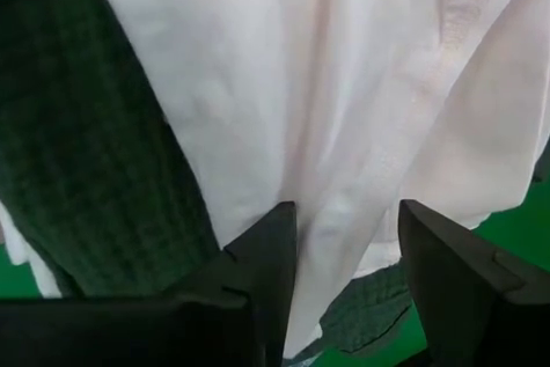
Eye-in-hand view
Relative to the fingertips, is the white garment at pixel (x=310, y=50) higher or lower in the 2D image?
higher

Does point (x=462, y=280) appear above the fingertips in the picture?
no

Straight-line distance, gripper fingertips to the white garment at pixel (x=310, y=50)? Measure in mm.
52 millimetres

